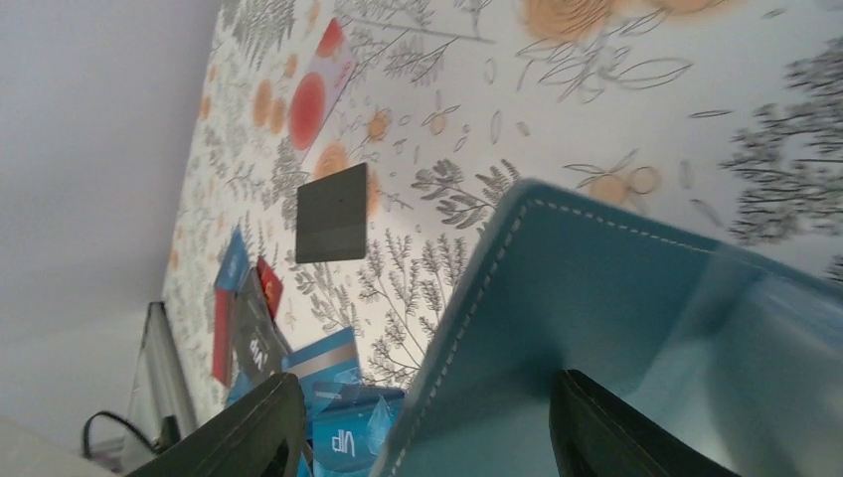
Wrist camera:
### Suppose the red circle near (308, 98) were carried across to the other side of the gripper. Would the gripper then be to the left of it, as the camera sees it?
Yes.

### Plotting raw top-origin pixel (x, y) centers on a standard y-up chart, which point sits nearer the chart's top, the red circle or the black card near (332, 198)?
The black card.

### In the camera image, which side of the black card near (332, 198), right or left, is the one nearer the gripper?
Right.

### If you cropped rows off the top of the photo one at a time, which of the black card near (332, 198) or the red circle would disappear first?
The red circle.

